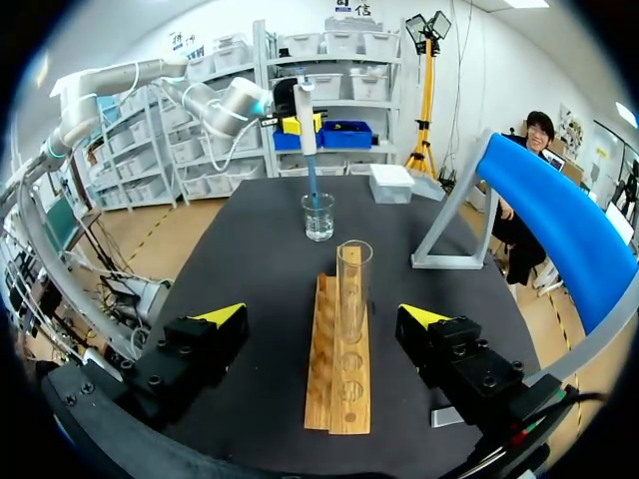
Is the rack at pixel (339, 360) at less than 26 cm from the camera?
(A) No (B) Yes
B
